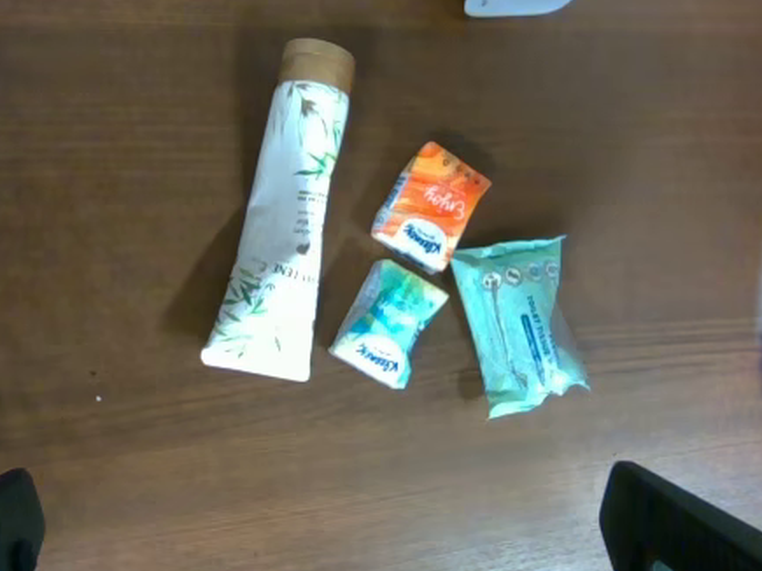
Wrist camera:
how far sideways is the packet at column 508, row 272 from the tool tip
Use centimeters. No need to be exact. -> Right by 12cm.
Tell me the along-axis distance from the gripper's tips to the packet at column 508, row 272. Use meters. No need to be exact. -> ~0.29m.
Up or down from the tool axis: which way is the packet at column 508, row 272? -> Down.
